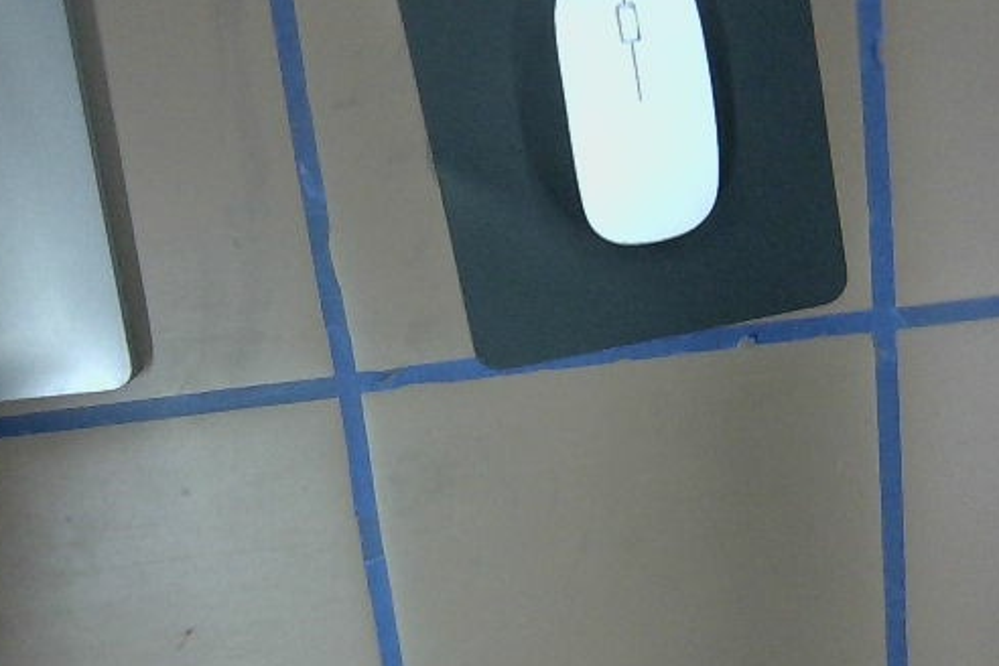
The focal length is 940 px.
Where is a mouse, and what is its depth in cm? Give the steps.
Pixel: (626, 19)
Endpoints: (564, 109), (711, 88)
Apparent size = √((711 − 564)² + (109 − 88)²) = 148 px
Physical size ≈ 5.8 cm
Depth = focal length × physical size / apparent size = 940 × 5.8 / 148 = 36.8 cm
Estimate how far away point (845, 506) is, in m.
0.430
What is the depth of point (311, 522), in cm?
43.1
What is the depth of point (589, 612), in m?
0.441
